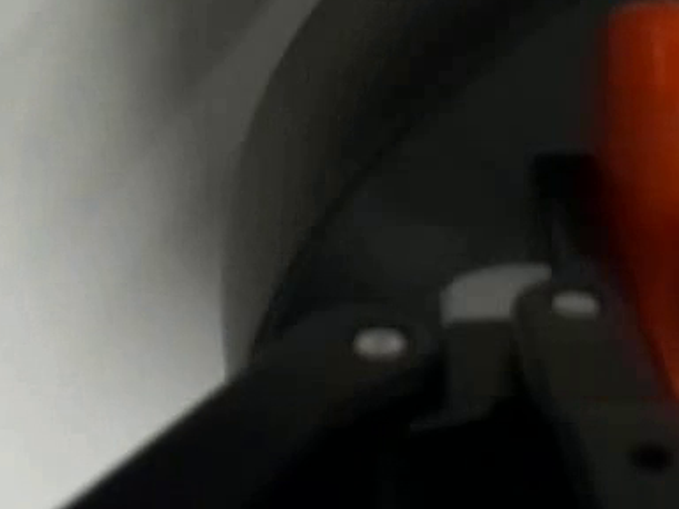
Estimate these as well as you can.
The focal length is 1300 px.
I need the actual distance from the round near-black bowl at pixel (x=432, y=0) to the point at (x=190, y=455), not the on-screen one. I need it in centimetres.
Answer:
My estimate is 10.7 centimetres.
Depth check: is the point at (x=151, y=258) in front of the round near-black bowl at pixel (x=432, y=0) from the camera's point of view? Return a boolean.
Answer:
false
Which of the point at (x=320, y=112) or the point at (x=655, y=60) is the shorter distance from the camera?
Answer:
The point at (x=655, y=60) is closer to the camera.
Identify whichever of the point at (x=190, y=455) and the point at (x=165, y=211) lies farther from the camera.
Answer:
It would be the point at (x=165, y=211).
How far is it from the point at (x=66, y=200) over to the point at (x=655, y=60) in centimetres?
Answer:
It comes to 16.2 centimetres.
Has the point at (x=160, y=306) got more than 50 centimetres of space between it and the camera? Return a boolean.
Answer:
false
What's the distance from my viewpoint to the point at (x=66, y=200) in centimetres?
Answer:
Maybe 28.1 centimetres.
